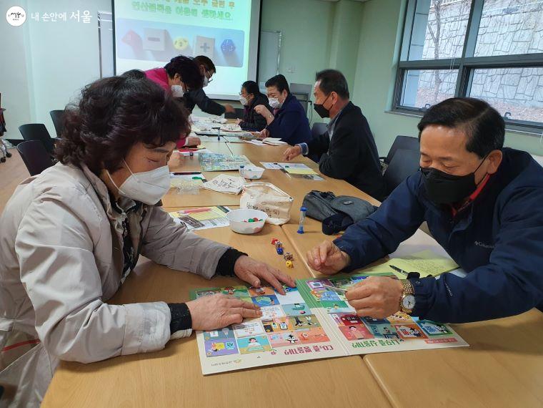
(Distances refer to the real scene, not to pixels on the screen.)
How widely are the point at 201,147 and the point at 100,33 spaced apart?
151 inches

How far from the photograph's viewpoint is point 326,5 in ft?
20.3

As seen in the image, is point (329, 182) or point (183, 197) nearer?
point (183, 197)

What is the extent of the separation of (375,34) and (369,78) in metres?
0.65

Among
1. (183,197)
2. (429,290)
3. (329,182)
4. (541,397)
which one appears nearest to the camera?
(541,397)

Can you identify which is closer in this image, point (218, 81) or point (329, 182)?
point (329, 182)

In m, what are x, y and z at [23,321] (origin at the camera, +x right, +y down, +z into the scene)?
(-0.64, 0.30, 0.95)

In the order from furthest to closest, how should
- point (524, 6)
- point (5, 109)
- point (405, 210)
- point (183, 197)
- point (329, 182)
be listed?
point (5, 109)
point (524, 6)
point (329, 182)
point (183, 197)
point (405, 210)

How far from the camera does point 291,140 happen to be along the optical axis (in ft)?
13.4

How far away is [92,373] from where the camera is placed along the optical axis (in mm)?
731

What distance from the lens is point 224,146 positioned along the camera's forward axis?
3.43 meters

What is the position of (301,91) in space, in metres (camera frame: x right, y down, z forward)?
(0.50, -1.88, 6.16)

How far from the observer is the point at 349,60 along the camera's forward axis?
6.19 metres

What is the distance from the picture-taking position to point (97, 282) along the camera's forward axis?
2.66ft

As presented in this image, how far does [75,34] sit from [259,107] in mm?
3572

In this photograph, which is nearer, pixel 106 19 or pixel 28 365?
pixel 28 365

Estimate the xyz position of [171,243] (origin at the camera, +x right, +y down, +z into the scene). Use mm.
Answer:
(-332, 129, 1209)

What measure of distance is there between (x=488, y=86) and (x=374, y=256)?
3546mm

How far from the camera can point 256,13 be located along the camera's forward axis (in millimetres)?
5820

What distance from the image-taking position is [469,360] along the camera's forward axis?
85 centimetres

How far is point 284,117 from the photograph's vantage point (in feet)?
13.2

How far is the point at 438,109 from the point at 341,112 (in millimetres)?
1554

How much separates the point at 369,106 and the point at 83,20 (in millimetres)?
4629
